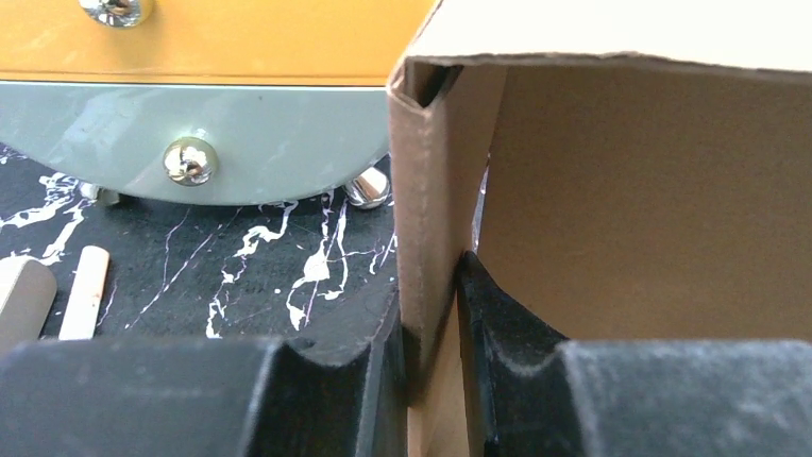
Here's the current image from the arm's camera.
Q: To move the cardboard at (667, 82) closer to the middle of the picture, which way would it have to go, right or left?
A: left
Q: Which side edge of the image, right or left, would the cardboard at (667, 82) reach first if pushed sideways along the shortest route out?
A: right
